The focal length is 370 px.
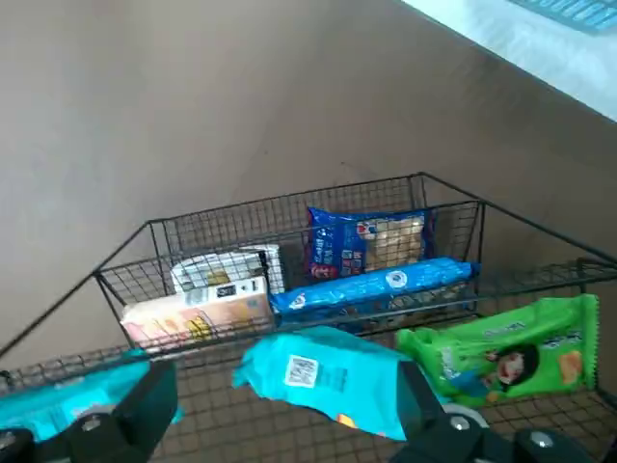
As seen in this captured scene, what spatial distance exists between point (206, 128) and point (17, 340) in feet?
1.317

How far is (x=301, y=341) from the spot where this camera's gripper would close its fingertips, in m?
0.050

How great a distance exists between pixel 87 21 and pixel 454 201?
630mm

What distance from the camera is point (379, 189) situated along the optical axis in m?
0.590

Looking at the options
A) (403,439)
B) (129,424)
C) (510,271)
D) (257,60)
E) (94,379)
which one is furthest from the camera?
(510,271)

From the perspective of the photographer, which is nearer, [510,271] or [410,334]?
[410,334]

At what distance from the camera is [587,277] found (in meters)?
0.213

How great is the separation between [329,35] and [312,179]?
223 millimetres

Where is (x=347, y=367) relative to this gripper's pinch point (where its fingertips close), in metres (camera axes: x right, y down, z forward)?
(0.028, 0.017, 0.042)

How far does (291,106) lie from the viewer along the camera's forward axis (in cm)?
57.9

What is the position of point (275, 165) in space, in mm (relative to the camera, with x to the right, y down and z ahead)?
(-54, -106, 586)

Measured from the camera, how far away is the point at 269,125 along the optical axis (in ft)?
1.904

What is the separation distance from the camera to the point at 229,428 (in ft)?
2.023

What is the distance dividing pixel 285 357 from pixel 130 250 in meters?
0.476

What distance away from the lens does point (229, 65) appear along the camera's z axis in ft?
1.873

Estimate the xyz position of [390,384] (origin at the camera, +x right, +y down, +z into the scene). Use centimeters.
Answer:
(4.1, 7.7, 18.9)

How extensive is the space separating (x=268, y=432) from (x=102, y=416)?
592mm

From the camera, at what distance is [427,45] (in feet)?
1.891

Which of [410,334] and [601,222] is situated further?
[601,222]

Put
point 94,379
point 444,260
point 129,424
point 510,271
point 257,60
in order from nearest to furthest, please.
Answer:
point 129,424 → point 94,379 → point 444,260 → point 257,60 → point 510,271

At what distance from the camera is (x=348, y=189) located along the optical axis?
0.589 metres

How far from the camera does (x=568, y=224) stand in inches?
23.85

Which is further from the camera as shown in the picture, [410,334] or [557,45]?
[557,45]

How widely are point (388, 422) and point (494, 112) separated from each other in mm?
556

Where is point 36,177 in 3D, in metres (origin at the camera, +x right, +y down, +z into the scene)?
(-0.428, -0.088, 0.578)

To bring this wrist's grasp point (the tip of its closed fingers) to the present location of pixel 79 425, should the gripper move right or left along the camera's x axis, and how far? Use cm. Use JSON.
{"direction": "left", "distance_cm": 5.0}

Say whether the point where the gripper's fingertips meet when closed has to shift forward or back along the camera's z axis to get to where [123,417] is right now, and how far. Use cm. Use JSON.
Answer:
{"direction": "back", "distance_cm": 5.1}
